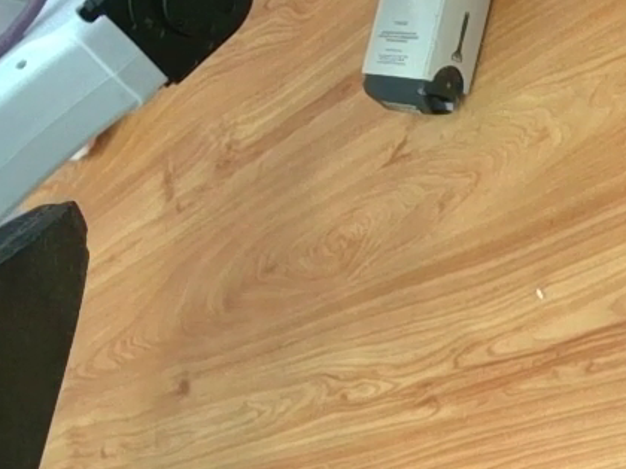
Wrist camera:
[INFO] measured distance the point at (510,291) to the point at (267,93) (inches): 11.2
[INFO] measured distance the point at (498,466) to the point at (154,310) (inches): 14.9
[INFO] measured distance the point at (218,325) to the point at (12,460) (inches): 22.4
[INFO] the point at (267,93) z-depth (inches): 27.3
